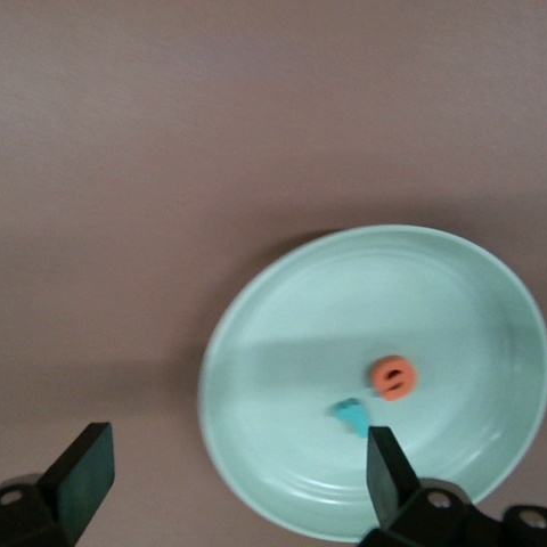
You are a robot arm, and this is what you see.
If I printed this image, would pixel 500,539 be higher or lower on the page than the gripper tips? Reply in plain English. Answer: In the image, pixel 500,539 appears lower than the gripper tips.
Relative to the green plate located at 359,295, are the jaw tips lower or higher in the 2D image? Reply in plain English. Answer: In the 2D image, the jaw tips appear lower than the green plate located at 359,295.
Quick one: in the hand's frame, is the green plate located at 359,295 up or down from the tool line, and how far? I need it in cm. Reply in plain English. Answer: You need 3.8 centimeters up.
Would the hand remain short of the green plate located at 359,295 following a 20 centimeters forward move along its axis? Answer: No
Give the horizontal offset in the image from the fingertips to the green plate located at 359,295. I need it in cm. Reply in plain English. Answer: Roughly 6.1 centimeters to the right.
